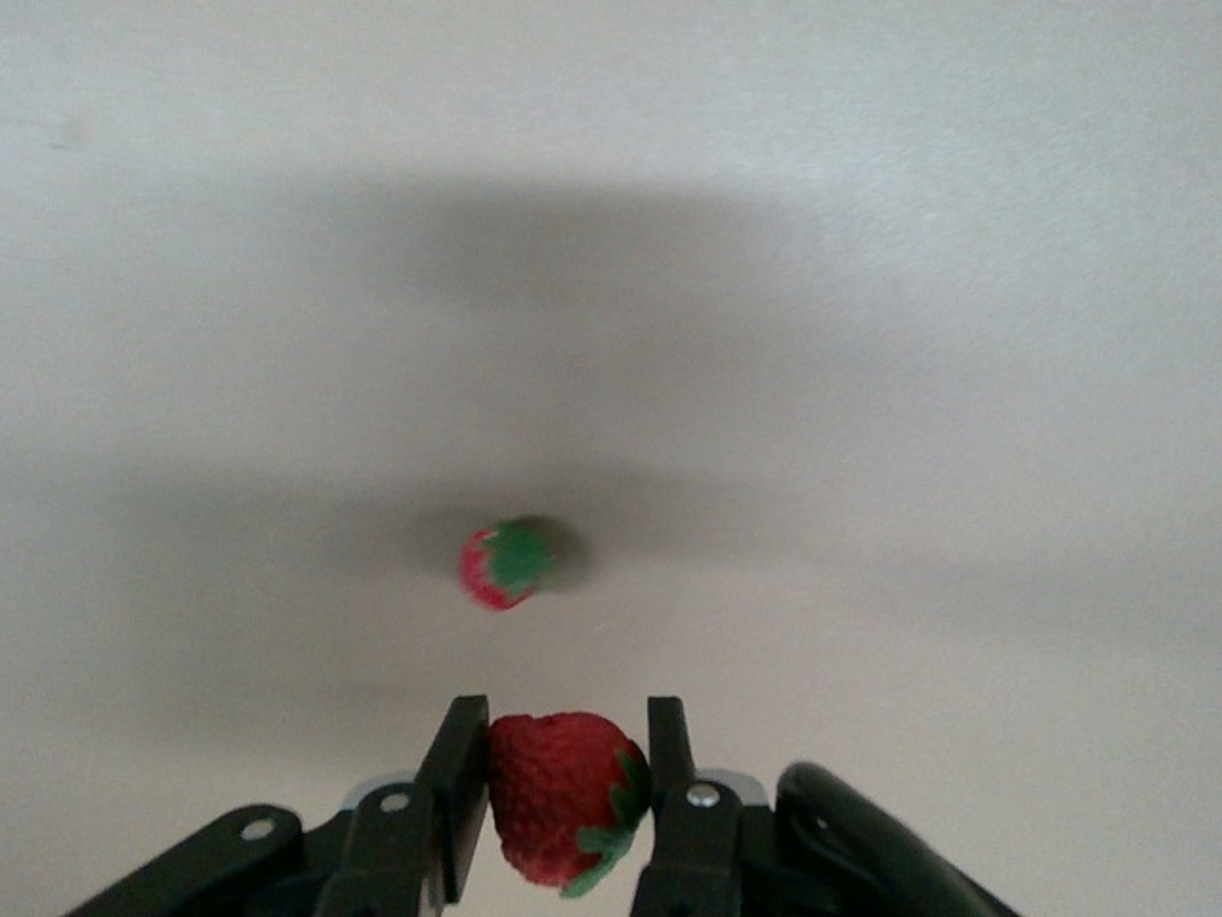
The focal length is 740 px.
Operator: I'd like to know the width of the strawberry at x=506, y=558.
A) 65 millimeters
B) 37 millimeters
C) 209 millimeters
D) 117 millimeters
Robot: B)
